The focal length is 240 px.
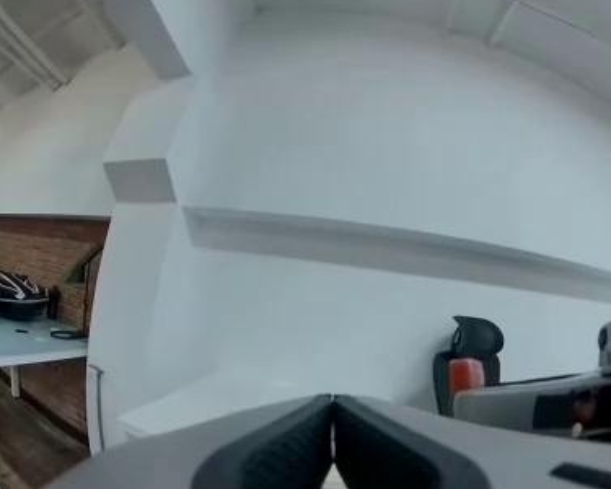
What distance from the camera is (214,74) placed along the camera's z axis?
3.869 feet

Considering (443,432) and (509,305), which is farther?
(509,305)

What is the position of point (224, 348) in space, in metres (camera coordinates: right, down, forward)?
(-0.380, 0.461, 1.043)

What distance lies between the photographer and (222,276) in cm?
113.4

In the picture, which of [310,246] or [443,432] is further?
[310,246]

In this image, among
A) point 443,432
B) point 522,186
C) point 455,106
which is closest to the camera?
point 443,432

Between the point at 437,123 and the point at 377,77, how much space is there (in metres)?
0.412

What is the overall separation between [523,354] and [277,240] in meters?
1.351

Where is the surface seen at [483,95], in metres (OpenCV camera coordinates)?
(0.967, -0.886, 1.093)

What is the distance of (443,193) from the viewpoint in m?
0.959

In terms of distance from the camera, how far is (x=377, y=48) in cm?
124.4

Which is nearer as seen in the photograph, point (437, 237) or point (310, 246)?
point (437, 237)

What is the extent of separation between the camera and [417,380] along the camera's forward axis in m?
0.906

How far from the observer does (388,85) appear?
1.147m

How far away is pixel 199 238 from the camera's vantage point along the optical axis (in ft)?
3.932

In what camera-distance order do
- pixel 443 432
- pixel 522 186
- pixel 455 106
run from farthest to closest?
pixel 455 106 > pixel 522 186 > pixel 443 432

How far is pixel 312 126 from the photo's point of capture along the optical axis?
3.654ft

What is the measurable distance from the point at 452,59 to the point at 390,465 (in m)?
1.876

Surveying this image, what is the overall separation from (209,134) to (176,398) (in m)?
1.147

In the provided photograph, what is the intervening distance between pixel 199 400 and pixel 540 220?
161.5 centimetres

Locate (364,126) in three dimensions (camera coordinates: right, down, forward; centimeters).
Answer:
(26.1, -55.7, 108.5)

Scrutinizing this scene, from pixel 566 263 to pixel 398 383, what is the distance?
106.1 centimetres

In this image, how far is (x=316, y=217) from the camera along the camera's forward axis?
3.277 ft
